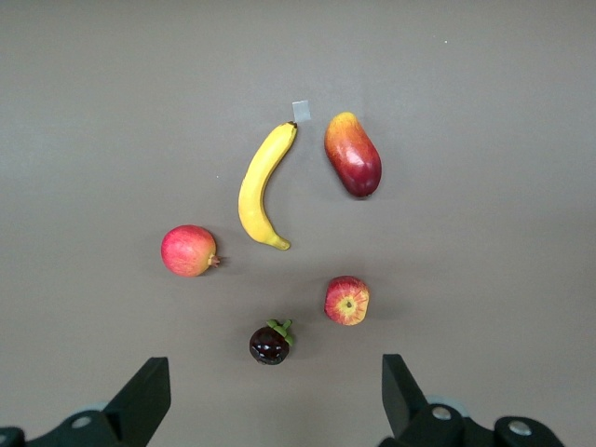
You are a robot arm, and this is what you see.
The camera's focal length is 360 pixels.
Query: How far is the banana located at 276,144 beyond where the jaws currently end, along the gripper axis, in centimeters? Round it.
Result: 37 cm or so.
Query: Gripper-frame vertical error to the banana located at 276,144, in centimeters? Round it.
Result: Move 15 cm up.
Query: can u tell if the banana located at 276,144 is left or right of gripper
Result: Left, judging by the image.
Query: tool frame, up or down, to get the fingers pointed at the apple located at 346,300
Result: It's down in the gripper's frame.
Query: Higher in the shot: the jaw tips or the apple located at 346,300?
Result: The apple located at 346,300 is higher in the shot.
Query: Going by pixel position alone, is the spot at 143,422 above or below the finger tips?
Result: In the image, the spot at 143,422 is below the finger tips.
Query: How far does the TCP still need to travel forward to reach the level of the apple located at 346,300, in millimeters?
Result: 337 mm.
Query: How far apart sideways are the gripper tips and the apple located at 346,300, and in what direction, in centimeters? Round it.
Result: Best guess: 7 cm to the right.
